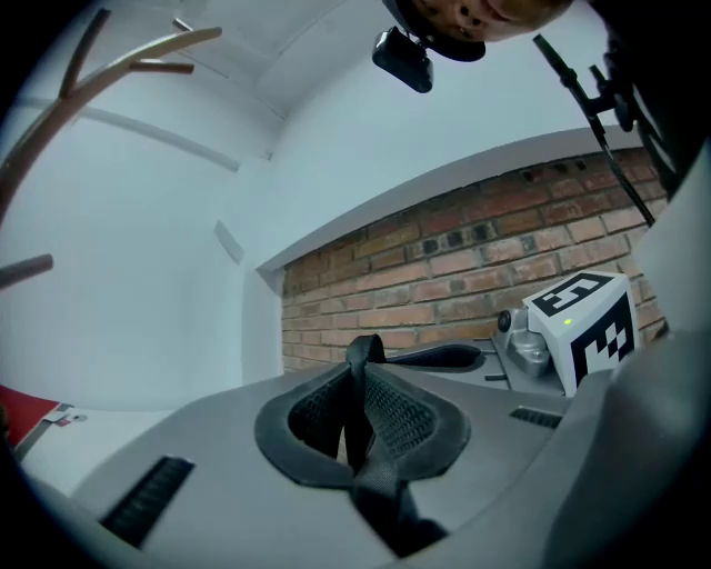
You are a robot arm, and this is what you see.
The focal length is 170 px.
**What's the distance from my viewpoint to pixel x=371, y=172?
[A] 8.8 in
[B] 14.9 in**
[B] 14.9 in

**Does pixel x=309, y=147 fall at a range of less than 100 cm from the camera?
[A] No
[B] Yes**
[B] Yes

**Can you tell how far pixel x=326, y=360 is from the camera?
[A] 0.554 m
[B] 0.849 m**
[A] 0.554 m

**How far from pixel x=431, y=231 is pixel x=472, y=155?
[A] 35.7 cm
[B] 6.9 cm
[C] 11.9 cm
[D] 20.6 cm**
[D] 20.6 cm

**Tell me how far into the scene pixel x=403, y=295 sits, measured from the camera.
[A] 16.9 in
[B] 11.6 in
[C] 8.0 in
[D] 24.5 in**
[A] 16.9 in

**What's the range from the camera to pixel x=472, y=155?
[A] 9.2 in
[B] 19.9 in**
[A] 9.2 in

